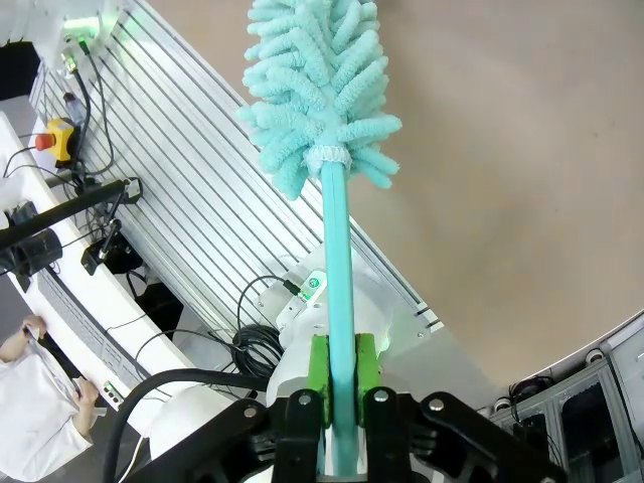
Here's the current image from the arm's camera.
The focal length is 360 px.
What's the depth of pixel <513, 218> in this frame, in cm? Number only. 33.6
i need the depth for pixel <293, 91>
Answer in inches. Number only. 5.2
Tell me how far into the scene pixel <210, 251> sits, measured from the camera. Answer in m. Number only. 0.676
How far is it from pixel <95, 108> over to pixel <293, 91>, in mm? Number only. 710
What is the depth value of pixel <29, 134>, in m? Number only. 0.686
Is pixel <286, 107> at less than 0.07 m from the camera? No
